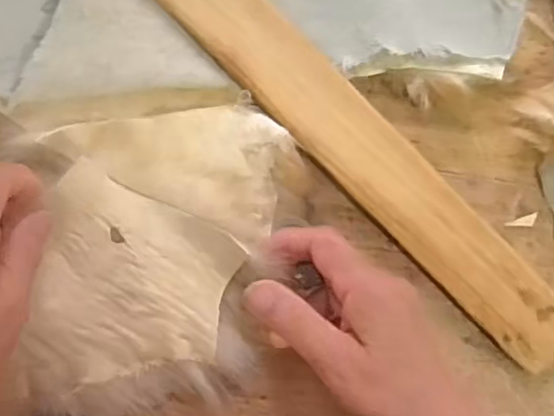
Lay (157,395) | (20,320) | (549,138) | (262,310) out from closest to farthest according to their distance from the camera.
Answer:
(20,320), (262,310), (157,395), (549,138)

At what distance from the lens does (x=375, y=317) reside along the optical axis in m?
0.32

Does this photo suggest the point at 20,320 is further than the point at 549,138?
No

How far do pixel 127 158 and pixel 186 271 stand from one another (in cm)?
7.5

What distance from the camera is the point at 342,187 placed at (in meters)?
0.40

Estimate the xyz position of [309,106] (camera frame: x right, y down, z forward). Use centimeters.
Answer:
(2.0, -6.4, 39.1)

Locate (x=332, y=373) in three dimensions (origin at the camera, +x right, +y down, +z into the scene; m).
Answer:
(0.025, 0.077, 0.312)

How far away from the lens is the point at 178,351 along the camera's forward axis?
0.37 m

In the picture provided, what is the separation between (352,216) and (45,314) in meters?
0.20

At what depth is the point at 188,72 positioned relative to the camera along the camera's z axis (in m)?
0.37

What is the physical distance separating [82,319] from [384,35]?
252 millimetres

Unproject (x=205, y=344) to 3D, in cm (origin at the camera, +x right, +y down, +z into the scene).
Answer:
(-4.2, 7.8, 37.2)

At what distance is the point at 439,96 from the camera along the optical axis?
42.0 centimetres

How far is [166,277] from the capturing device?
0.37 m

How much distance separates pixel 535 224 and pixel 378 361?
0.19 m

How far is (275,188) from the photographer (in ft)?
1.25

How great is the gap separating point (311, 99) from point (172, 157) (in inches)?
3.69

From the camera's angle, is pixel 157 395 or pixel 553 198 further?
pixel 553 198

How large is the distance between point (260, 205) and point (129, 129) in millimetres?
90

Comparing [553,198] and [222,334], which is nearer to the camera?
[222,334]

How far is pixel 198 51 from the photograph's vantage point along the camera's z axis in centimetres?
37.6

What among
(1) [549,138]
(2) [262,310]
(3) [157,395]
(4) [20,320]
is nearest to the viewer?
(4) [20,320]

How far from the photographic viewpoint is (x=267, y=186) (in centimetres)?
38.0
